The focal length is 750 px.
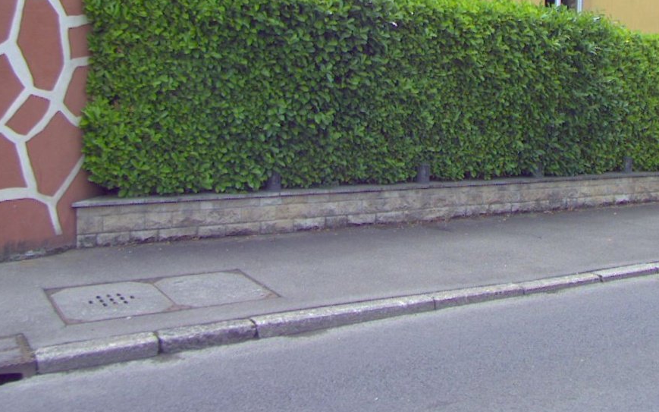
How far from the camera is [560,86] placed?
33.1 ft

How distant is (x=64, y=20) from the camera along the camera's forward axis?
6571 millimetres

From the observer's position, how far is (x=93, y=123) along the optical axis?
6.98 meters

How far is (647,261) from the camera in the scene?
756 cm

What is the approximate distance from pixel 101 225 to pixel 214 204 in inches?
44.0

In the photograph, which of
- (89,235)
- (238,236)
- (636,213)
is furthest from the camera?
(636,213)

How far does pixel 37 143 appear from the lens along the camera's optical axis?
6512 millimetres

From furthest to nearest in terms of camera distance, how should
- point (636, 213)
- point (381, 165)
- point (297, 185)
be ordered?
point (636, 213) > point (381, 165) > point (297, 185)

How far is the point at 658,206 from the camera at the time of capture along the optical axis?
418 inches

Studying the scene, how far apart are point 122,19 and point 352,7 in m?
2.48

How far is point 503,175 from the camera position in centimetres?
970

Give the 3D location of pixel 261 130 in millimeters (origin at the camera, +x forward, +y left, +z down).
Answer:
(7760, 710, -765)

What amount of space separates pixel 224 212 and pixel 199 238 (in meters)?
0.39

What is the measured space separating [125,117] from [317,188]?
222 cm

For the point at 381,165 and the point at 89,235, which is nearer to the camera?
the point at 89,235

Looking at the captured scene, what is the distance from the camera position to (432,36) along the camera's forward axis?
875 centimetres

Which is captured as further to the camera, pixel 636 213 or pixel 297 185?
pixel 636 213

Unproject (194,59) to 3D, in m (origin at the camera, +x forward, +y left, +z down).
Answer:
(7.28, 1.33, -1.39)

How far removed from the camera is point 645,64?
36.2 feet

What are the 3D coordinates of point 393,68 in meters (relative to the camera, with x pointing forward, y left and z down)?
(8.57, -0.75, -1.54)

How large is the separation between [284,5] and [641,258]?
439cm

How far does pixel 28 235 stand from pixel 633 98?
868 cm

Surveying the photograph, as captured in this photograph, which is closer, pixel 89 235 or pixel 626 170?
pixel 89 235
